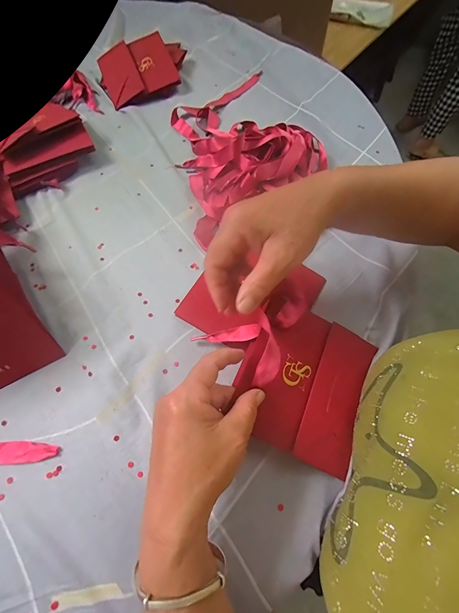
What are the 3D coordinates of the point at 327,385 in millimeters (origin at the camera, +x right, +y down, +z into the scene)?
(98, 78, 268)

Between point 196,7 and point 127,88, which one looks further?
point 196,7

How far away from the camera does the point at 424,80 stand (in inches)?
64.06

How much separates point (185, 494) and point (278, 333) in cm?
15.6

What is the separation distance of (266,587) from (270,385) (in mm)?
161

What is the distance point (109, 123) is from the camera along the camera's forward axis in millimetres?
520

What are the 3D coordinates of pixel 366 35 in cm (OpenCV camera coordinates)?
(71.6, -141.8, 141.2)

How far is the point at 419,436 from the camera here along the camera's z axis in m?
0.197

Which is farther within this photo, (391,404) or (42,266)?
(42,266)

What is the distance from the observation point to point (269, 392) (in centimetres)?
25.4

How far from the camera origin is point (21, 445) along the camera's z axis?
27.5 cm

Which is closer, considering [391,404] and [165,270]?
[391,404]

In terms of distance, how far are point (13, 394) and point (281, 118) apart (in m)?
0.606

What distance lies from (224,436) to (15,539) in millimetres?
234

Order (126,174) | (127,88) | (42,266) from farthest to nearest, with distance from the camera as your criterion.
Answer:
1. (127,88)
2. (126,174)
3. (42,266)

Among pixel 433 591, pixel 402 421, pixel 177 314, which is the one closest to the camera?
pixel 433 591

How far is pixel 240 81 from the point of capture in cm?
55.4

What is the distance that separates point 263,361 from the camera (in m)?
0.242

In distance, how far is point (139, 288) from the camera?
35.2 centimetres

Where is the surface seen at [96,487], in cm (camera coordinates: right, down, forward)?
(-12.8, 17.4, 25.9)

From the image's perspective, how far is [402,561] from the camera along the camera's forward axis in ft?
0.585

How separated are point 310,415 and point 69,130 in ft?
1.915

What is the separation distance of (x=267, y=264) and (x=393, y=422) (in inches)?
6.27
